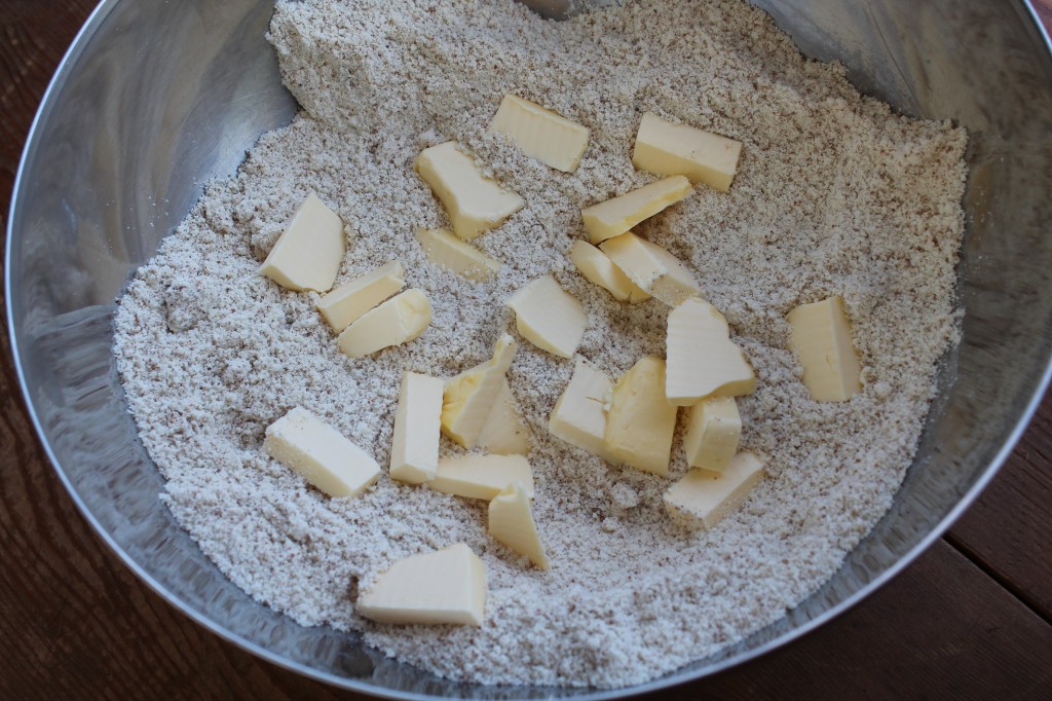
- Depth-wise, which is further back, the spot at pixel (201, 174) or the spot at pixel (776, 580)? Reply in plain English.
- Out of the spot at pixel (201, 174) and the spot at pixel (776, 580), the one further from the camera is the spot at pixel (201, 174).
- please estimate depth for the pale yellow butter chunk at (429, 589)
No need to be exact. Reply in plain English.
- Relative to the camera, the pale yellow butter chunk at (429, 589) sits at a depth of 13 inches.
- How far is the pale yellow butter chunk at (429, 589) located from the spot at pixel (776, 580)? No need to be exact. Reply in plain English.
- The real-world distance between the pale yellow butter chunk at (429, 589) and the spot at pixel (776, 580) is approximately 4 inches.
- Work out how far the spot at pixel (579, 321) is from the spot at pixel (201, 174). No need to be exact. Reply in plain English.
- Between the spot at pixel (579, 321) and the spot at pixel (201, 174), the distance is 5 inches.
